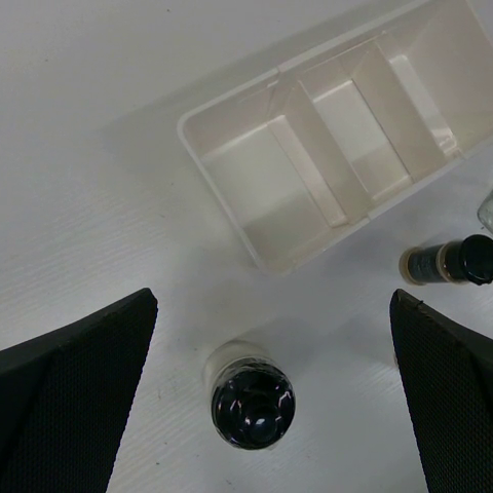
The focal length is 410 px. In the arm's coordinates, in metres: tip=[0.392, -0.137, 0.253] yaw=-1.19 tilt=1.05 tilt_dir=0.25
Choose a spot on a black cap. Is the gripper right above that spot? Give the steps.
Black cap: pixel (253, 403)
Going straight down, the gripper lands at: (225, 306)
Error right in the image ≈ 0.011 m
Error up in the image ≈ -0.064 m
Image right, in the arm's axes = (cos(yaw), sin(yaw)) = (cos(-1.19), sin(-1.19)) = (0.372, -0.928)
Image up, in the arm's axes = (-sin(yaw), cos(yaw)) = (0.928, 0.372)
Move = error right × image right + error up × image up = 0.011 × (0.372, -0.928) + (-0.064) × (0.928, 0.372) = (-0.055, -0.034) m
Target = tip + move = (0.392, -0.137) + (-0.055, -0.034) = (0.337, -0.171) m
Distance to move = √((-0.055)² + (-0.034)²) = 0.065 m
Lined up (within 0.02 m)? 0.065 ≥ 0.02, so no
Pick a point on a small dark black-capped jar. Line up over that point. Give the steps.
Small dark black-capped jar: pixel (472, 259)
Going straight down, the gripper lands at: (225, 306)
Error right in the image ≈ 0.191 m
Error up in the image ≈ 0.038 m
Image right, in the arm's axes = (cos(yaw), sin(yaw)) = (cos(-1.19), sin(-1.19)) = (0.372, -0.928)
Image up, in the arm's axes = (-sin(yaw), cos(yaw)) = (0.928, 0.372)
Move = error right × image right + error up × image up = 0.191 × (0.372, -0.928) + 0.038 × (0.928, 0.372) = (0.106, -0.163) m
Target = tip + move = (0.392, -0.137) + (0.106, -0.163) = (0.498, -0.300) m
Distance to move = √(0.106² + (-0.163)²) = 0.194 m
Lined up already (within 0.02 m)? 0.194 ≥ 0.02, so no
